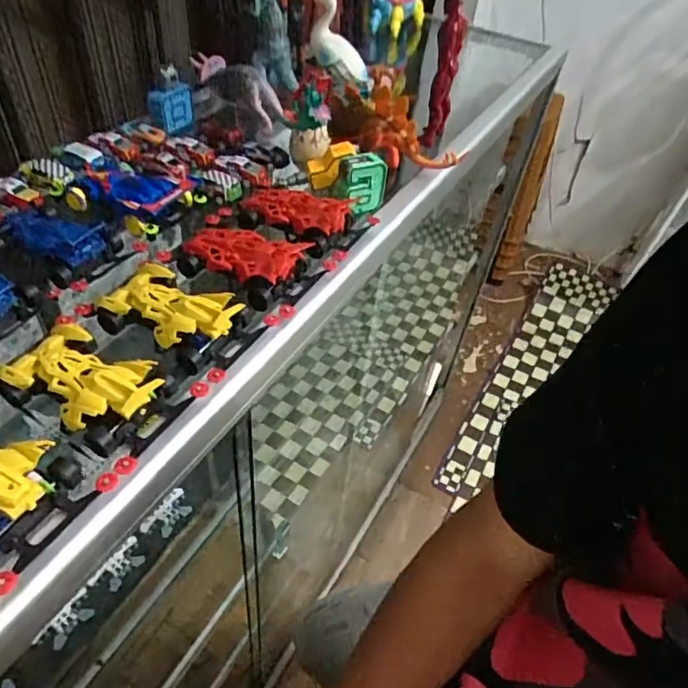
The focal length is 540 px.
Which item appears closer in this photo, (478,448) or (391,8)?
(391,8)

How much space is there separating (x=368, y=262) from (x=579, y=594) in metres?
0.36

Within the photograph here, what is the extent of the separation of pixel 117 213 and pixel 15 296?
140 mm

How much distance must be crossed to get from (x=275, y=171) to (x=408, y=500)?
117.4cm

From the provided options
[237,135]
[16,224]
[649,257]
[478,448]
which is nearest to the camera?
[16,224]

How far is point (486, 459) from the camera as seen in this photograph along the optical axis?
5.682 feet

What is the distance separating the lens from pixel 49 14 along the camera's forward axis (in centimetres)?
86.6

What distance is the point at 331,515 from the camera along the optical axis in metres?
1.47

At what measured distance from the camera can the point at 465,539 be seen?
35.9 centimetres

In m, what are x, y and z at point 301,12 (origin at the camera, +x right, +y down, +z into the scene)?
(-0.066, -0.500, 0.846)

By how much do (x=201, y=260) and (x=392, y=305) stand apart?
173.0cm

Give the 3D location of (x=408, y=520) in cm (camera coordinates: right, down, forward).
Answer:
(18.2, 50.5, 152.8)

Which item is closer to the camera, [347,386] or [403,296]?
[347,386]

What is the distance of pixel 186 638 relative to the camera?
3.726ft

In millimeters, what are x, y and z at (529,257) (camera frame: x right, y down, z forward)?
(837, -386, 2504)

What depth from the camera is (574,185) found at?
2.43m

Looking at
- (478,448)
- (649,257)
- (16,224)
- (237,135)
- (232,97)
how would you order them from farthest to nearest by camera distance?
(649,257) > (478,448) > (232,97) > (237,135) > (16,224)

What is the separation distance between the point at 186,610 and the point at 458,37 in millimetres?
1172

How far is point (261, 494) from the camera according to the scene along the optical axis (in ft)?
4.99

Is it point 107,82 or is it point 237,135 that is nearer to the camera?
point 237,135

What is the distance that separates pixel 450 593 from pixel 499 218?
2.18m

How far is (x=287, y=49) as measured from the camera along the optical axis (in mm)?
812

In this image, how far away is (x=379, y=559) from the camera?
1.43m
